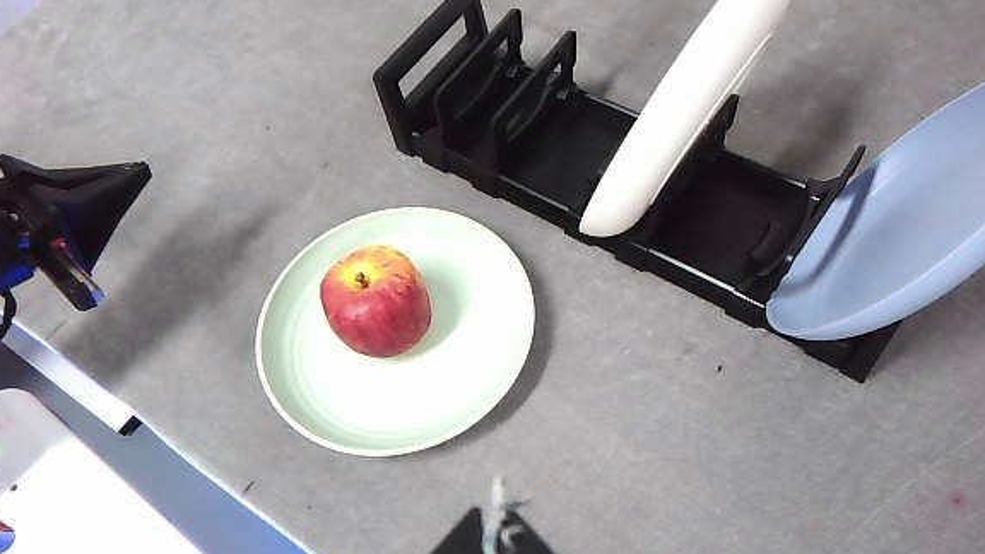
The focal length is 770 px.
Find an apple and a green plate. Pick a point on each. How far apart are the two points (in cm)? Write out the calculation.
Apple: at (375, 301), depth ≈ 49.5 cm
Green plate: at (462, 339), depth ≈ 55.0 cm
Difference across the image ≈ 5.8 cm
Depth difference = 55.0 - 49.5 = 5.5 cm
Total distance = √(difference across the image² + depth difference²) = √(5.8² + 5.5²) = 8.0 cm
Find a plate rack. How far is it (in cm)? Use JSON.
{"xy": [515, 115], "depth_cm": 57.7}
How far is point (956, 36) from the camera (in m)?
0.62
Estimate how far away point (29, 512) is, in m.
0.54
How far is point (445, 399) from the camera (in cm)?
53.0
